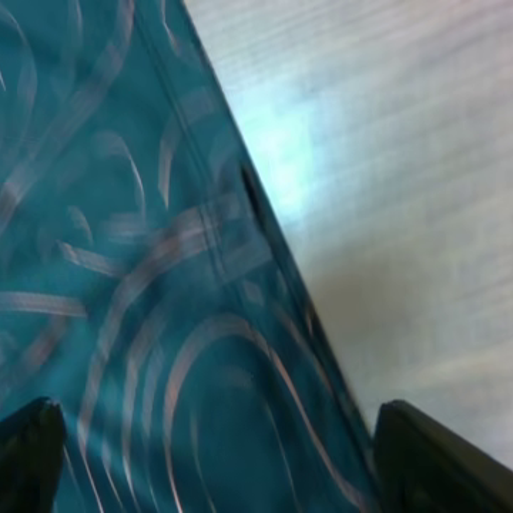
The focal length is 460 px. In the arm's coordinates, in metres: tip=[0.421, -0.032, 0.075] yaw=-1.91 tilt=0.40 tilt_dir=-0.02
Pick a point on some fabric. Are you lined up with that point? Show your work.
Fabric: pixel (27, 251)
Going straight down, the gripper lands at: (246, 336)
Gap right in the image ≈ -0.090 m
Gap up in the image ≈ 0.031 m
Image right, in the arm's axes = (cos(yaw), sin(yaw)) = (cos(-1.91), sin(-1.91)) = (-0.333, -0.943)
Image up, in the arm's axes = (-sin(yaw), cos(yaw)) = (0.943, -0.333)
Move = gap right * image right + gap up * image up = -0.090 * (-0.333, -0.943) + 0.031 * (0.943, -0.333) = (0.059, 0.075) m
Target = tip + move = (0.421, -0.032) + (0.059, 0.075) = (0.480, 0.043) m
Distance to move = sqrt(0.059^2 + 0.075^2) = 0.095 m
Lined up (within 0.02 m)? 0.095 >= 0.02, so no
